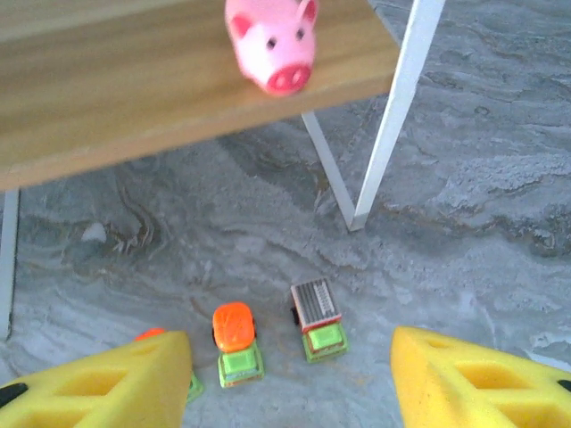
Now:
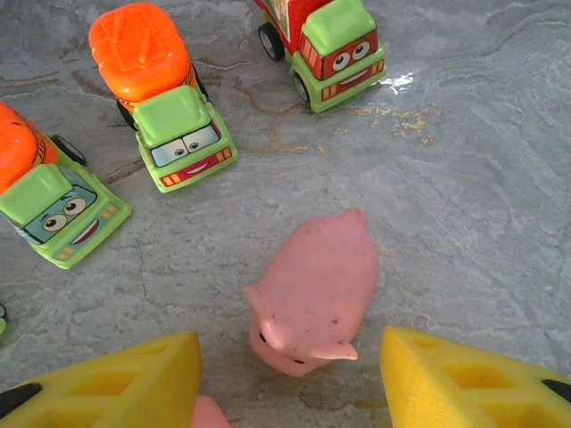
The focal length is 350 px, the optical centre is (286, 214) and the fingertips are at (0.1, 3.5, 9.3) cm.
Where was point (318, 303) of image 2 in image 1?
out of view
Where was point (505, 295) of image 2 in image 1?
out of view
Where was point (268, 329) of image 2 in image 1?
out of view
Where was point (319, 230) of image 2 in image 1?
out of view
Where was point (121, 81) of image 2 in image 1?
[223, 343]
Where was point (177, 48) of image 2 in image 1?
[250, 328]
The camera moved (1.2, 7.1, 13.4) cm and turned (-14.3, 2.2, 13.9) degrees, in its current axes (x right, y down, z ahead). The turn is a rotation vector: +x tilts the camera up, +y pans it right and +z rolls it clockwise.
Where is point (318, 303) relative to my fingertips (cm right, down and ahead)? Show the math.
Match in image 1: out of view, so can't triangulate
Estimated depth ≈ 8.9 cm
Right of the camera = (x - centre x) × depth / focal length = (318 - 286) × 8.9 / 350 = 0.8 cm
Down from the camera = (y - centre y) × depth / focal length = (303 - 214) × 8.9 / 350 = 2.3 cm
From the fingertips = (right, down, depth) - fingertips = (0.8, 2.3, 8.9) - (0.1, 3.5, 9.3) = (0.7, -1.2, -0.4) cm
Between the fingers? maybe
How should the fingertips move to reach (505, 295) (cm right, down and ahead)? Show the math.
Match in image 1: out of view, so can't triangulate
Estimated depth ≈ 11.0 cm
Right of the camera = (x - centre x) × depth / focal length = (505 - 286) × 11.0 / 350 = 6.9 cm
Down from the camera = (y - centre y) × depth / focal length = (295 - 214) × 11.0 / 350 = 2.5 cm
From the fingertips = (right, down, depth) - fingertips = (6.9, 2.5, 11.0) - (0.1, 3.5, 9.3) = (6.8, -1.0, 1.7) cm
Between the fingers? no
